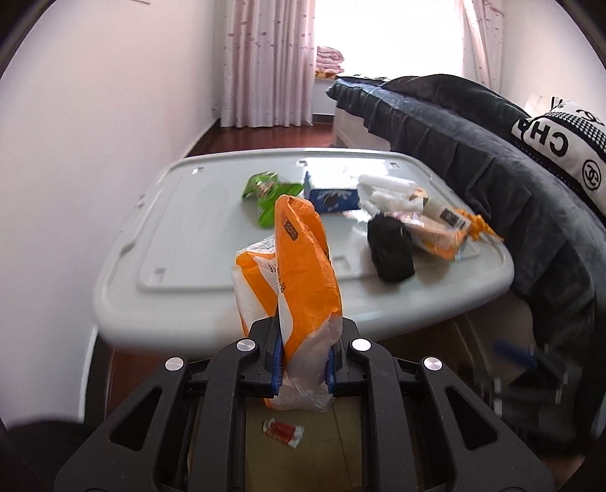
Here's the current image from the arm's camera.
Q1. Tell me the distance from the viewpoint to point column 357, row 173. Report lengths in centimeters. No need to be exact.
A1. The camera is 47 cm from point column 357, row 173.

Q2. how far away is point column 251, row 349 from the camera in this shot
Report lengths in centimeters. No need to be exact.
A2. Its depth is about 8 cm.

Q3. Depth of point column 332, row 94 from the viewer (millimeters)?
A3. Estimated at 1261 mm.

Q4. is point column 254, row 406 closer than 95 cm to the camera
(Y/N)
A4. Y.

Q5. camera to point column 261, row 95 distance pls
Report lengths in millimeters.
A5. Close to 1658 mm.

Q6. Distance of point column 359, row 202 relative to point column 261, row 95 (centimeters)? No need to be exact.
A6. Looks like 184 cm.

